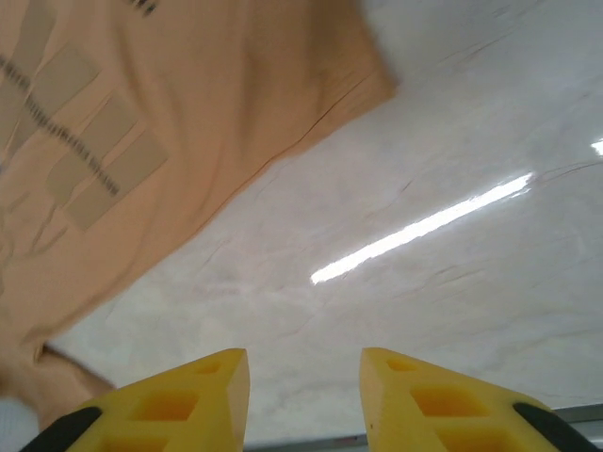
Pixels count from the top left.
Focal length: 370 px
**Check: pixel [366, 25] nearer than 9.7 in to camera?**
Yes

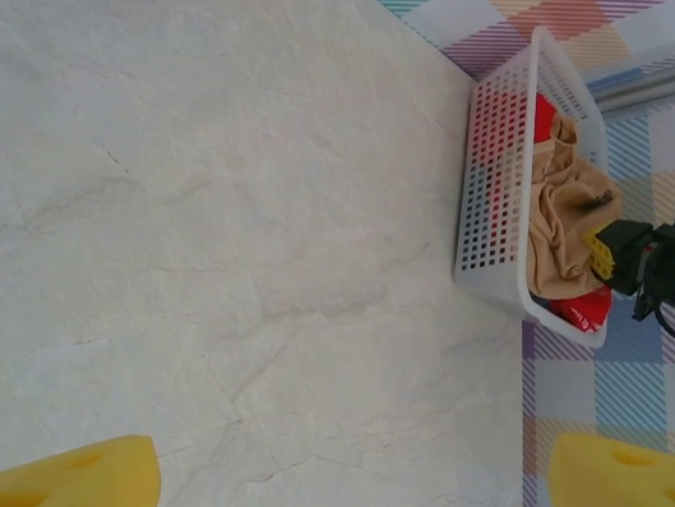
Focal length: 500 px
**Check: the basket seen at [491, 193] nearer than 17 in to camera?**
No

